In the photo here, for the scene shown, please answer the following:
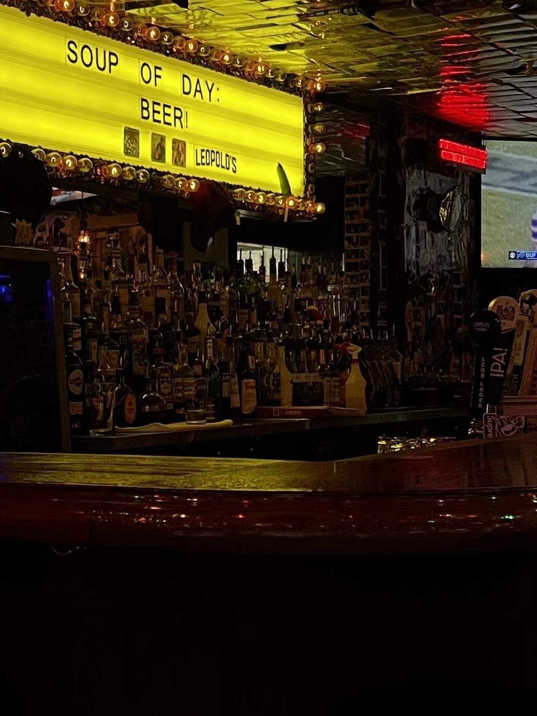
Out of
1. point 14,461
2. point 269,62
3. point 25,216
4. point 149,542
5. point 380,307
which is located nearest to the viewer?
point 149,542

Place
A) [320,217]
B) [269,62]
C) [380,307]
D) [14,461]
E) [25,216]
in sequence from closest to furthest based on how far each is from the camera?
[14,461], [25,216], [269,62], [380,307], [320,217]

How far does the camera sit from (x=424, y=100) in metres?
9.04

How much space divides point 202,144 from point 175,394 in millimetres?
1473

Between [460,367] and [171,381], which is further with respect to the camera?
[460,367]

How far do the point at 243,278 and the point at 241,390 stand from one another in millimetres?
702

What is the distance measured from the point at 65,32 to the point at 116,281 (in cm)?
111

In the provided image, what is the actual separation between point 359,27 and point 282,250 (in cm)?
654

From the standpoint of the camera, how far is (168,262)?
623 centimetres

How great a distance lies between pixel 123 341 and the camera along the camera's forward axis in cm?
572

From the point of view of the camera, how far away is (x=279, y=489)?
69.6 inches

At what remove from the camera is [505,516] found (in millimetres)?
1686

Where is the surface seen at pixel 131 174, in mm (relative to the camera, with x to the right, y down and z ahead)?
(-635, -851, 6089)

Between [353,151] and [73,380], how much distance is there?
19.5 ft

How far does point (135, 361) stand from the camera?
5.75 metres

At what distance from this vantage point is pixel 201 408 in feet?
19.6

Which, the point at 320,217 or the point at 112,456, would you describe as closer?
the point at 112,456

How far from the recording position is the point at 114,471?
2124 millimetres

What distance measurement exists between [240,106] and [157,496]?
557 centimetres

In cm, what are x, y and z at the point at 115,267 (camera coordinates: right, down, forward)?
(-68, -40, 584)

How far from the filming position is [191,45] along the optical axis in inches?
260

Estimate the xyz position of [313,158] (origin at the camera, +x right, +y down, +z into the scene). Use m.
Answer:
(0.26, -1.17, 7.71)

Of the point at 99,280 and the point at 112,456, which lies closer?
the point at 112,456
